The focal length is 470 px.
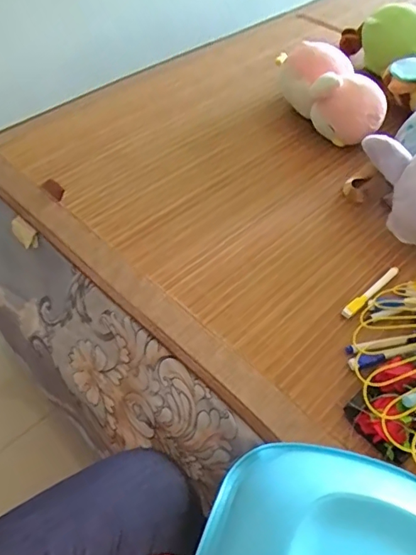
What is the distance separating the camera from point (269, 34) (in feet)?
3.672

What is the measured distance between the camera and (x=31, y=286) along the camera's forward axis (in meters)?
0.726

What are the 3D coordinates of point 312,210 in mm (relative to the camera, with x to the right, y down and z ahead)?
(159, -102, 730)

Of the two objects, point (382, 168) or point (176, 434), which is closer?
point (176, 434)

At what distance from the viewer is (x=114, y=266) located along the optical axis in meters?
0.644

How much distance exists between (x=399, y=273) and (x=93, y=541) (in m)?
0.483

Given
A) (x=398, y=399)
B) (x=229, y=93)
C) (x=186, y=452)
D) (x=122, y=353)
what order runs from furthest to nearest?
(x=229, y=93) > (x=122, y=353) > (x=186, y=452) > (x=398, y=399)

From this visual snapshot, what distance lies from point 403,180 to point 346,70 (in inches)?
11.17

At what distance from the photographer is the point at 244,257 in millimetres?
656

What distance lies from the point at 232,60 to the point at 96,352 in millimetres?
755

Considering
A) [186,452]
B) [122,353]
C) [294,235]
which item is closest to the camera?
[186,452]

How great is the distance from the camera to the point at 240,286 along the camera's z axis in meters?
0.619

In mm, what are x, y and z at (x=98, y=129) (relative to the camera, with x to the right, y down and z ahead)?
(-194, -264, 843)

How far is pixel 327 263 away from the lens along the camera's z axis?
0.659 meters

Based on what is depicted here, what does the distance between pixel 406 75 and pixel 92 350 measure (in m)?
0.690

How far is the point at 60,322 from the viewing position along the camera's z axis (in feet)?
2.212

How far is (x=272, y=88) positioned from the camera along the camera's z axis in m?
0.976

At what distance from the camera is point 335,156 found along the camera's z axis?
839mm

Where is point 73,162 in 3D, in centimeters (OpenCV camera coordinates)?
(-22.9, -19.5, 80.2)

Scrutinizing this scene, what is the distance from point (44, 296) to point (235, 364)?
32.5 centimetres

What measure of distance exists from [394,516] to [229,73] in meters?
0.935

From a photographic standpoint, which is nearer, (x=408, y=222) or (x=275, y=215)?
(x=408, y=222)

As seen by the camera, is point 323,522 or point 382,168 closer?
point 323,522
